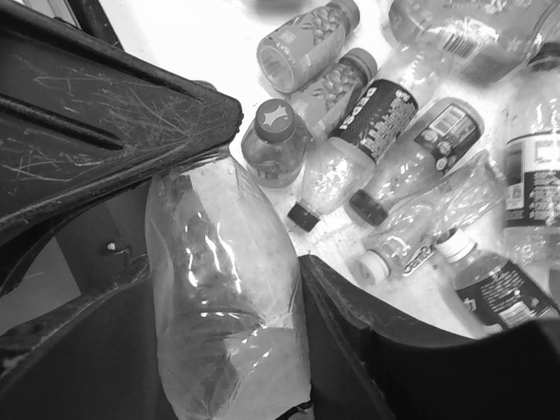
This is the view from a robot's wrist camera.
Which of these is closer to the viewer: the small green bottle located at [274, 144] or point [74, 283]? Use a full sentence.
Between the small green bottle located at [274, 144] and point [74, 283], the one that comes first in depth is the small green bottle located at [274, 144].
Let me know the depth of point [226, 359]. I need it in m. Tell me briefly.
The distance between the lens and point [226, 359] is 0.116 m.
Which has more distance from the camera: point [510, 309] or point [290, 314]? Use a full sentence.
Between point [290, 314] and point [510, 309], the greater distance from the camera belongs to point [510, 309].
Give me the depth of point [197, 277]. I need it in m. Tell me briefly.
Point [197, 277] appears at a camera distance of 0.118 m.
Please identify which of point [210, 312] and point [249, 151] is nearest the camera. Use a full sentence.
Looking at point [210, 312] and point [249, 151], the camera sits closer to point [210, 312].
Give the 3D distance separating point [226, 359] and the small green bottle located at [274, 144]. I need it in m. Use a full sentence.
The actual distance between point [226, 359] and the small green bottle located at [274, 144] is close to 0.207 m.
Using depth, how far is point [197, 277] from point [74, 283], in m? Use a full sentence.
The real-world distance between point [197, 277] and point [74, 283] is approximately 0.372 m.
